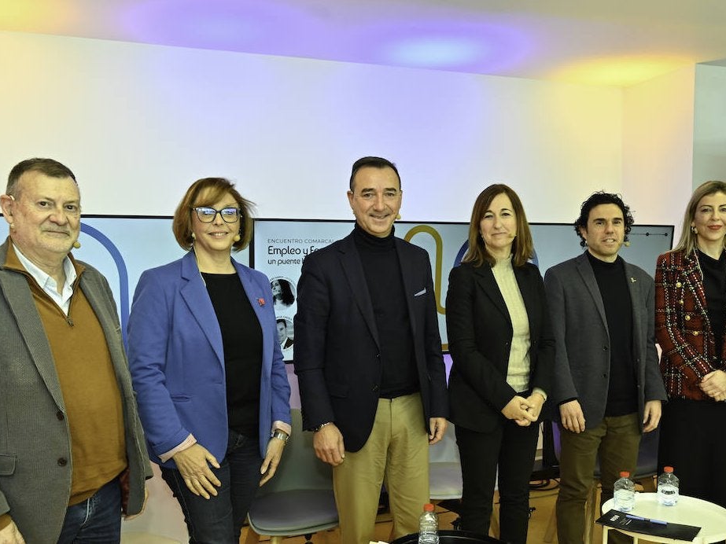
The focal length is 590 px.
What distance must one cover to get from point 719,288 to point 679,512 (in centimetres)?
99

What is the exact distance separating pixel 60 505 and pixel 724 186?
2.81 m

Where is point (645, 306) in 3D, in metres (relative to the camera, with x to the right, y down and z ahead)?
(1.27, 0.15, 2.67)

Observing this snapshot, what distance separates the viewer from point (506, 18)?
3.04m

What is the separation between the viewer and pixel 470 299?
2361 millimetres

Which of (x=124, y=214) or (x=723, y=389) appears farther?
(x=124, y=214)

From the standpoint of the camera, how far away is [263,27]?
3112 mm

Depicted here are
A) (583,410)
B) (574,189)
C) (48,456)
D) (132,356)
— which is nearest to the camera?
(48,456)

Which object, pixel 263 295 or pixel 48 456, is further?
pixel 263 295

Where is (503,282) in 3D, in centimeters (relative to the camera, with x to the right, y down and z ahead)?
(57, 4, 241)

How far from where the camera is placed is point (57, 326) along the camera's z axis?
1509 millimetres

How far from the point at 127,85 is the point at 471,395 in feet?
8.43

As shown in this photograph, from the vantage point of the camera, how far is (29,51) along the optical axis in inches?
123

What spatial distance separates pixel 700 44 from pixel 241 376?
337 cm

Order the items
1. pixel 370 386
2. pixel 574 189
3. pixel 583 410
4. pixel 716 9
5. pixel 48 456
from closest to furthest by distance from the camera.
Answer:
pixel 48 456, pixel 370 386, pixel 583 410, pixel 716 9, pixel 574 189

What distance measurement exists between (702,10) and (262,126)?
2446mm

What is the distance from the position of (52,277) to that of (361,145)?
2574 millimetres

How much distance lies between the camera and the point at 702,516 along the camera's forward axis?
226 cm

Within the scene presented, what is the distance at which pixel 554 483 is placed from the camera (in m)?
4.10

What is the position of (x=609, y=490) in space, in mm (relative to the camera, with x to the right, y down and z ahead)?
(1129, 1005, 2716)

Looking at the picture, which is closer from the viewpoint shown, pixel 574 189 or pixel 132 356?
pixel 132 356

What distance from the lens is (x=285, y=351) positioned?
10.7ft

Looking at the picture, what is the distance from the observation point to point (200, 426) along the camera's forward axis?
6.00 feet
